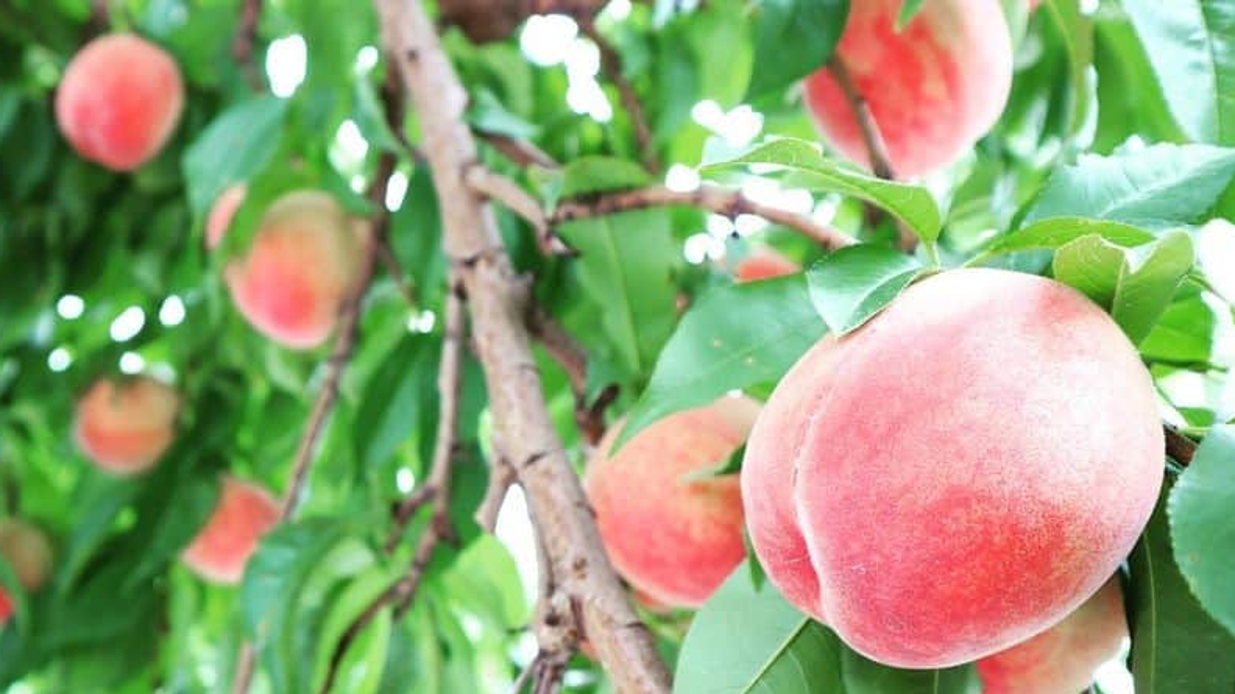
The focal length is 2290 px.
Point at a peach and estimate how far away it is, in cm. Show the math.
Position in the image: (955, 468)
Edge pixels: (777, 584), (1134, 354)
Size in the image = sqrt((1134 - 777)^2 + (584 - 354)^2) = 425 px
Real size ≈ 7.9 cm
Depth = focal length * real size / size in the image = 2290 * 7.9 / 425 = 42.6 cm
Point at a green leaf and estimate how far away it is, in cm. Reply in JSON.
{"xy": [1170, 668], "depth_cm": 45.0}
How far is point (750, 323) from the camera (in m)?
0.52
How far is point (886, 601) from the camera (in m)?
0.44
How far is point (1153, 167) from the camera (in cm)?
46.9
